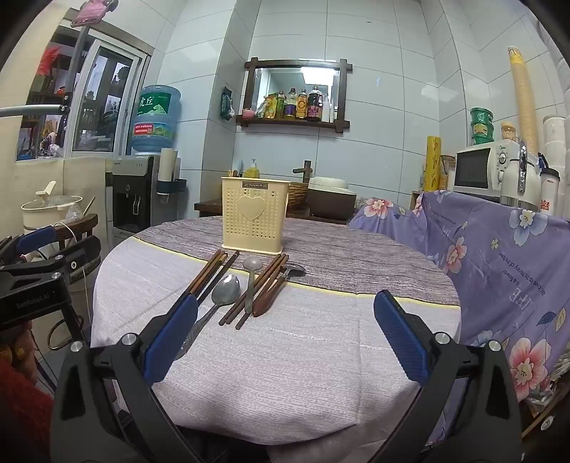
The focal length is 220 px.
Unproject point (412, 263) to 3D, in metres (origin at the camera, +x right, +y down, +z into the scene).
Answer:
(0.299, 0.079, 0.450)

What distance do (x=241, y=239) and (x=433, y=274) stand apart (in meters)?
0.434

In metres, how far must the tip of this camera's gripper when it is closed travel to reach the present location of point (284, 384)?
0.093

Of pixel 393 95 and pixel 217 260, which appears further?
pixel 393 95

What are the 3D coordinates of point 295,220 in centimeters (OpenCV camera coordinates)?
(3.8, -3.3, 83.3)

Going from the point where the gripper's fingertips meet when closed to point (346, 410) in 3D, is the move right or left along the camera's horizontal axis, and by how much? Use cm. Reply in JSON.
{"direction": "right", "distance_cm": 4.5}

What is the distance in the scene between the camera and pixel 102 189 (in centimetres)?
89.1

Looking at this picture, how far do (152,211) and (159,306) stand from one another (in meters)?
0.931

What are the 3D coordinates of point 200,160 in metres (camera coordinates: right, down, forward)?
(-0.473, -0.386, 1.114)

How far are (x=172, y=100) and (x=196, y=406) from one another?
1.295 meters

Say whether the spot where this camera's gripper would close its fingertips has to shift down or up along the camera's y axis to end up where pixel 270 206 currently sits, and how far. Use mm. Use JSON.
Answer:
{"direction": "up", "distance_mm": 84}

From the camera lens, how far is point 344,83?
3.977 feet

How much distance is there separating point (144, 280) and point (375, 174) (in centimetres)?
141.0

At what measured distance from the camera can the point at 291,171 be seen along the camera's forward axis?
1435mm

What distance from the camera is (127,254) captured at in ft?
1.162

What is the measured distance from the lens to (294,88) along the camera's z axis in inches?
49.71

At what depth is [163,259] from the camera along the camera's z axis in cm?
36.8

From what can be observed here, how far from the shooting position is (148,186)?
91.3 centimetres

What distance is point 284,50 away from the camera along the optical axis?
4.071 feet

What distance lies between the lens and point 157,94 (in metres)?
0.846

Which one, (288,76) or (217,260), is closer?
(217,260)

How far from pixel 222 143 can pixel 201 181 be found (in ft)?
1.077

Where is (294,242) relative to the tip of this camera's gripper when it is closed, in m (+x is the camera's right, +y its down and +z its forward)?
(0.022, -0.003, 0.434)

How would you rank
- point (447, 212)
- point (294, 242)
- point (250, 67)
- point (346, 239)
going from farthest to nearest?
1. point (250, 67)
2. point (447, 212)
3. point (346, 239)
4. point (294, 242)

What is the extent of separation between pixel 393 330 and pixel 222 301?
0.735 feet

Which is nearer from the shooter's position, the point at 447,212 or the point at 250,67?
the point at 447,212

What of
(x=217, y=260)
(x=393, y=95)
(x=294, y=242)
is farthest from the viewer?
(x=393, y=95)
